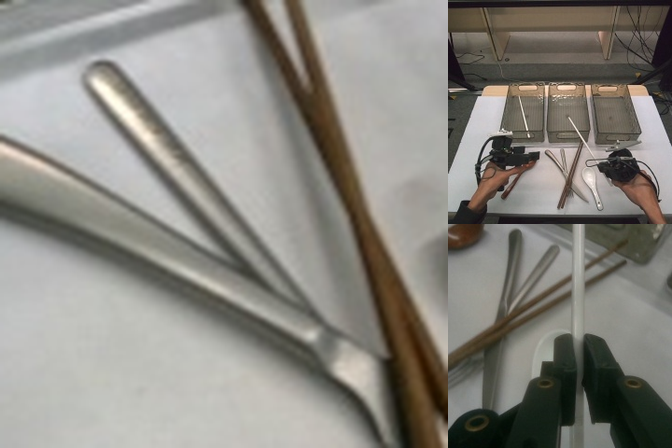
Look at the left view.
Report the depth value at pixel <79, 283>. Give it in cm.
roughly 21.5 cm
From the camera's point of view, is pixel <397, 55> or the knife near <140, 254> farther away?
pixel <397, 55>
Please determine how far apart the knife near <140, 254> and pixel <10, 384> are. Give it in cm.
roughly 4.7 cm
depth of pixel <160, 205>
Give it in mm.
roughly 239 mm
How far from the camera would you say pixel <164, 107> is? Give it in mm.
roughly 255 mm
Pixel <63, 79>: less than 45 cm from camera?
yes
